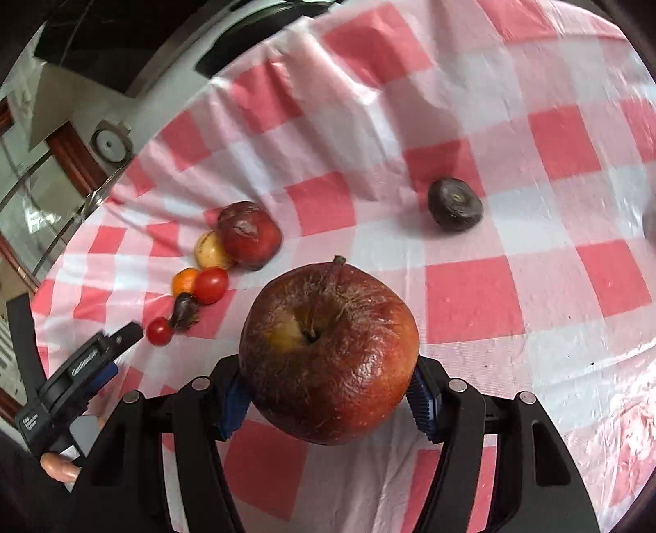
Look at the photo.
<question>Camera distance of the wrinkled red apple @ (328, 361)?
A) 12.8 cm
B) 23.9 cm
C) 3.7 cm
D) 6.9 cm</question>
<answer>D</answer>
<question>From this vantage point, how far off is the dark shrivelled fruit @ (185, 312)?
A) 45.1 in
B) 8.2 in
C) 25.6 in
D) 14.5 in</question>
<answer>B</answer>
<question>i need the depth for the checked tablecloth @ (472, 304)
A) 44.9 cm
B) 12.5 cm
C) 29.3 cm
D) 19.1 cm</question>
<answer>B</answer>
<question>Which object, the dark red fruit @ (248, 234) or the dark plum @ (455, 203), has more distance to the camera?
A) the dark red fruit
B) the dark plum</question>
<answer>A</answer>
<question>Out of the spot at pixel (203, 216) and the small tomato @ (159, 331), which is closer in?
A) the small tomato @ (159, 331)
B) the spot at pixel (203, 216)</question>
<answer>A</answer>
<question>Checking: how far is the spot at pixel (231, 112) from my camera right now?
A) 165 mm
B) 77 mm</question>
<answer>A</answer>
